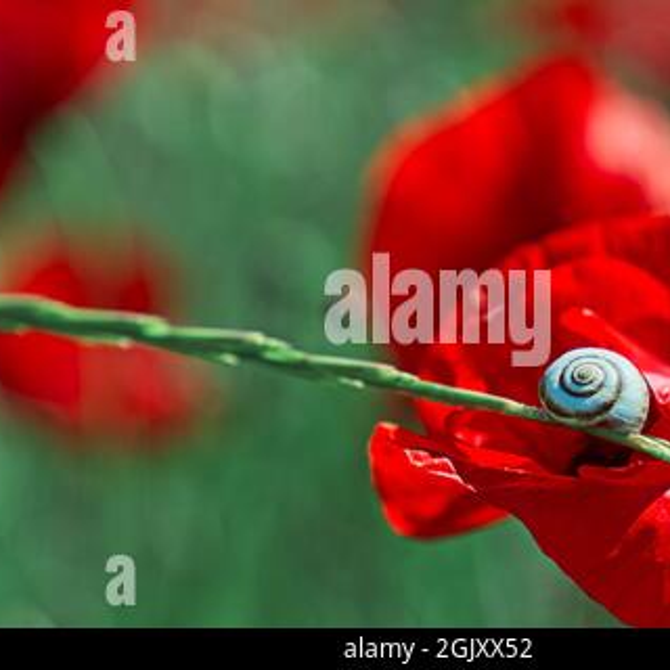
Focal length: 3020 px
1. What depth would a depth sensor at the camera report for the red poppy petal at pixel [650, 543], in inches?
Around 14.1 in.
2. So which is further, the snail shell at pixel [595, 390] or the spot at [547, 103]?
The spot at [547, 103] sits farther back.
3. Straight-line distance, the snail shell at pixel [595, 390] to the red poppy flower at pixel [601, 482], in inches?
I'd say 0.9 in.
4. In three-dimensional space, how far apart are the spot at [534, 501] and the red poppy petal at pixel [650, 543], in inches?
Looks like 0.7 in.
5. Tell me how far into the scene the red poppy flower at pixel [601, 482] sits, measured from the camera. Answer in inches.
13.9 in.
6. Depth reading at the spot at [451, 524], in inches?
I'd say 15.1 in.
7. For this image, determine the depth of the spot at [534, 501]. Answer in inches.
Roughly 13.8 in.
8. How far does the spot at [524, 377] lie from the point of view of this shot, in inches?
Its depth is about 14.8 in.
